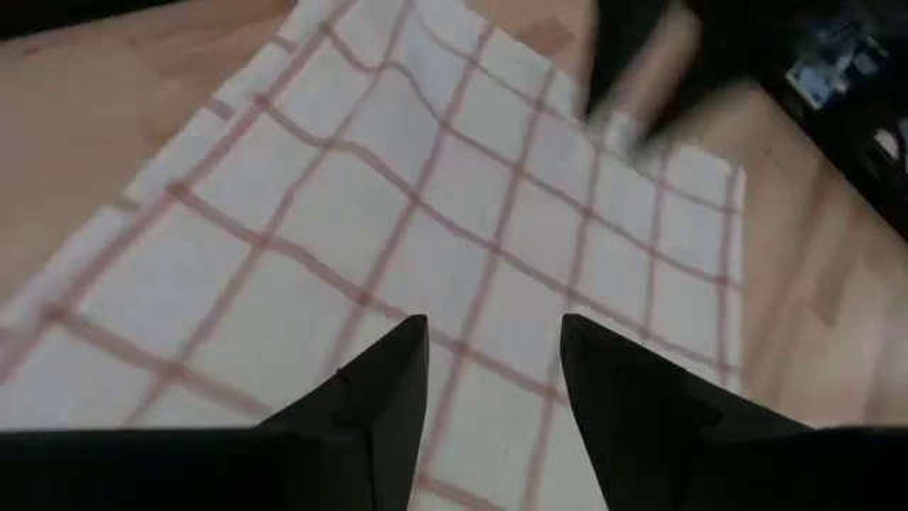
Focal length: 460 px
[INFO] the checkered cloth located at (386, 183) horizontal side vs hand: left
[INFO] measured depth of the checkered cloth: 266 millimeters
